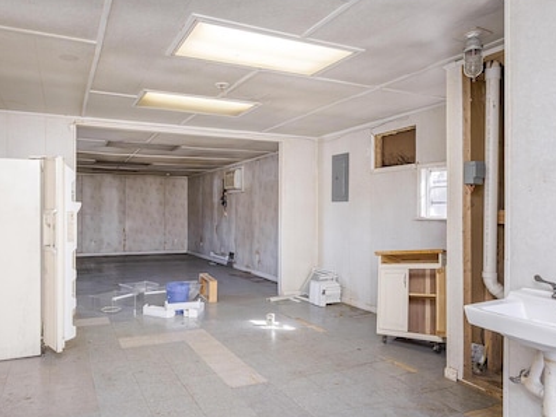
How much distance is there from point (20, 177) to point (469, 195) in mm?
3760

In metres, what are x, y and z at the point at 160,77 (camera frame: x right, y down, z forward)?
(-1.05, -1.16, 3.67)

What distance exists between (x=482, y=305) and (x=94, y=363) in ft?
10.00

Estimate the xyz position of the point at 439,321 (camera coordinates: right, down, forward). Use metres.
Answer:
(1.48, 1.05, 4.08)

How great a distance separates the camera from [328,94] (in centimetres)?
431

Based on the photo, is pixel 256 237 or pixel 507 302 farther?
pixel 256 237

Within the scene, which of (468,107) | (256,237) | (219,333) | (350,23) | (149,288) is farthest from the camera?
(256,237)

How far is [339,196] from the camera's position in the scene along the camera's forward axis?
6280 mm

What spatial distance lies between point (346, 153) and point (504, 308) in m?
4.17

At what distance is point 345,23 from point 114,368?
316cm

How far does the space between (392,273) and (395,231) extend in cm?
101

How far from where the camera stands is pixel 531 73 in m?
2.31

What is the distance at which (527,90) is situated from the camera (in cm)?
233

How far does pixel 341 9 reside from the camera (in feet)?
8.27

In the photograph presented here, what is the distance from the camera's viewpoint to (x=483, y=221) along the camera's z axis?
3384mm

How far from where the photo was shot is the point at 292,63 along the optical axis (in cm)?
351

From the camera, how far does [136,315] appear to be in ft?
16.9

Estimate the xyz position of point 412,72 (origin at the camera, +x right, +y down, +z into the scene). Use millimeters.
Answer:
(1108, -1141, 3679)

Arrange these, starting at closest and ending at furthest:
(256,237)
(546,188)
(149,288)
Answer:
1. (546,188)
2. (149,288)
3. (256,237)

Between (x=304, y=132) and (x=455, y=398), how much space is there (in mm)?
4118

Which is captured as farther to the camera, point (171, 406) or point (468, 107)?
point (468, 107)

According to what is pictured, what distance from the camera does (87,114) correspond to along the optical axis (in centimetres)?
492

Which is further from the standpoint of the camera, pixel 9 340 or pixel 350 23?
pixel 9 340
